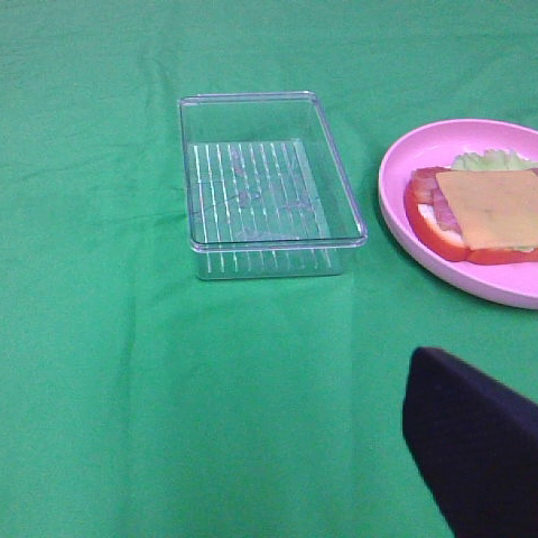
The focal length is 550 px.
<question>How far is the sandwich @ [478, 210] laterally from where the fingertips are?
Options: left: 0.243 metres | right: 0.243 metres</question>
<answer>right: 0.243 metres</answer>
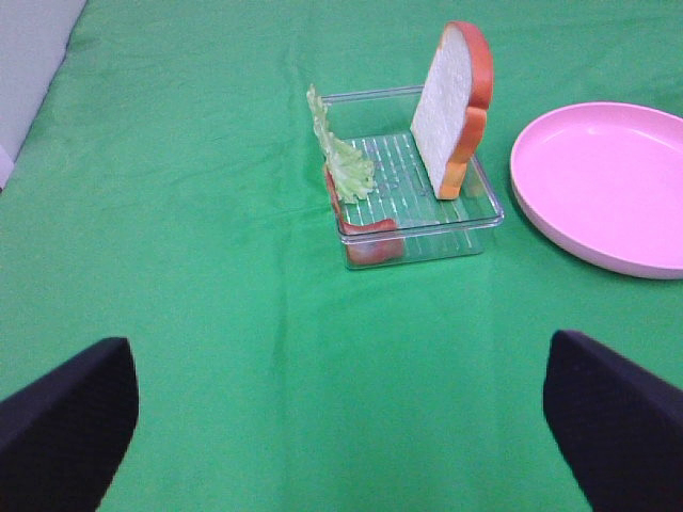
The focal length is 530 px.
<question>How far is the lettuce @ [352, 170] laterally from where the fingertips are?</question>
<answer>Right: 0.019 metres</answer>
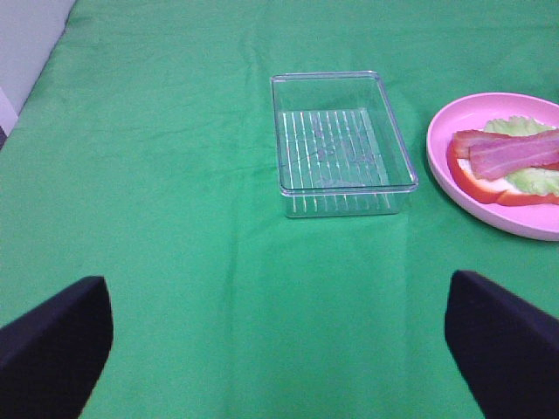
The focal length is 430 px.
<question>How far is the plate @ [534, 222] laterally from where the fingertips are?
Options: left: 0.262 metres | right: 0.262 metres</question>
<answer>right: 0.262 metres</answer>
